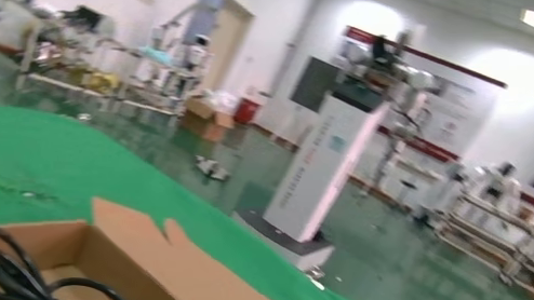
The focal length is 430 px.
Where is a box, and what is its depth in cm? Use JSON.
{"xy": [207, 122], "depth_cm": 553.1}
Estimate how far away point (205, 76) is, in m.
6.689
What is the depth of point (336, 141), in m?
2.392
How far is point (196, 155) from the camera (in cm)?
453.1
